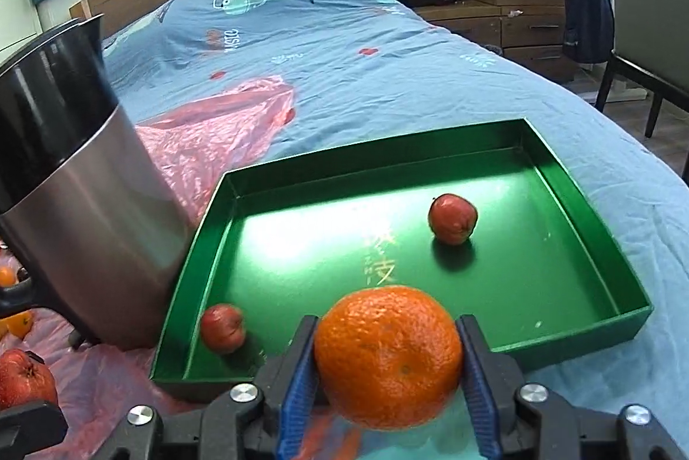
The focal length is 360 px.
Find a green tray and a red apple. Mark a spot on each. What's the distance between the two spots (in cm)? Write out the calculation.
Green tray: at (292, 234), depth: about 29.5 cm
Red apple: at (452, 215), depth: about 24.0 cm
Offset across the image: about 12.4 cm
Depth offset = 29.5 - 24.0 = 5.5 cm
Total distance = sqrt(offset across the image^2 + depth offset^2) = sqrt(12.4^2 + 5.5^2) = 13.6 cm
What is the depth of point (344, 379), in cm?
9.0
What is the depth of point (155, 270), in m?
0.223
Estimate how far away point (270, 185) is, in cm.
34.4
